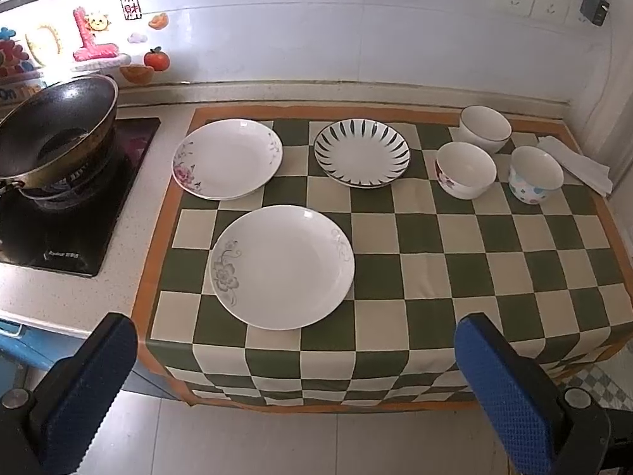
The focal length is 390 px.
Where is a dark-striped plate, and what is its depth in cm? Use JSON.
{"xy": [361, 154], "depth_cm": 76.3}
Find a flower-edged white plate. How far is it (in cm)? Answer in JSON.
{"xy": [227, 159], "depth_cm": 76.6}
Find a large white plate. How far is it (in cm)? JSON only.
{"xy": [283, 266], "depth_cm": 60.3}
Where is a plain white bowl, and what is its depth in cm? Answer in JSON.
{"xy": [484, 128], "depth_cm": 76.7}
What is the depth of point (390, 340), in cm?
52.1
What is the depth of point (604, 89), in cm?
70.0
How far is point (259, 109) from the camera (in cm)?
86.5
